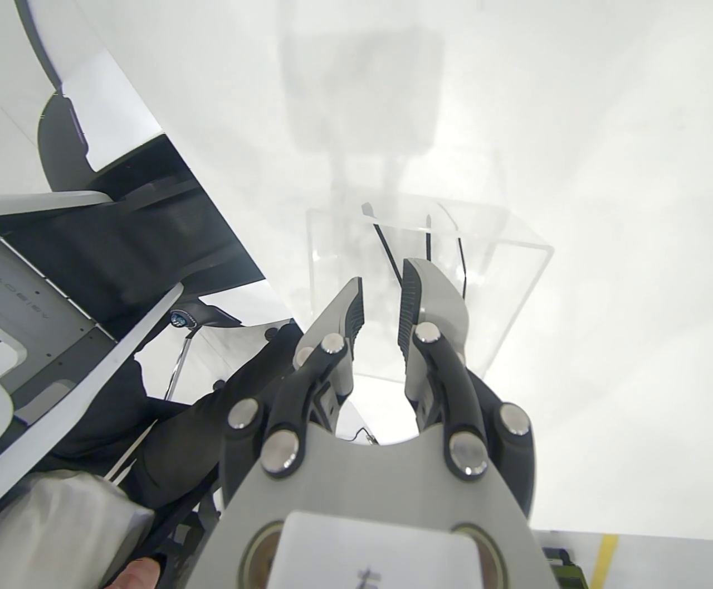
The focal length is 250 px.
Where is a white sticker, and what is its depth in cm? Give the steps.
Position in the image: (320, 551)
Edge pixels: (277, 550), (477, 550)
Apparent span = 477 - 277 = 200 px
True span ~ 3.5 cm
Depth = focal length * true span / apparent span = 250 * 3.5 / 200 = 4.4 cm
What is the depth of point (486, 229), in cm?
13.1
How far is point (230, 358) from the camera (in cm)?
129.9
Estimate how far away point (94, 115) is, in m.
0.44
